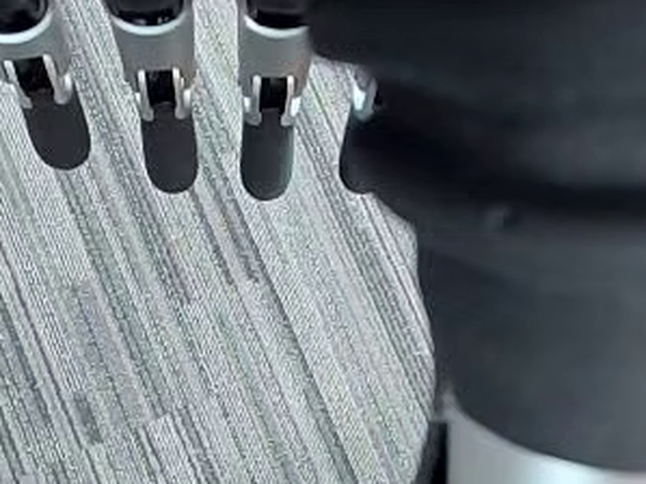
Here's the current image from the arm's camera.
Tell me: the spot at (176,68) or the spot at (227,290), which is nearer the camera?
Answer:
The spot at (176,68)
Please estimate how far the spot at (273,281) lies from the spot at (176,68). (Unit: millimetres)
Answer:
518mm
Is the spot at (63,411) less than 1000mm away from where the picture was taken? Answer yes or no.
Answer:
Yes
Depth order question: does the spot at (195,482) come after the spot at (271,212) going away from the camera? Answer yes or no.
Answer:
No
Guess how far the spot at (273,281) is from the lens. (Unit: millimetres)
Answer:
665mm
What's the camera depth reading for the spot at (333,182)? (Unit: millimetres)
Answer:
733mm
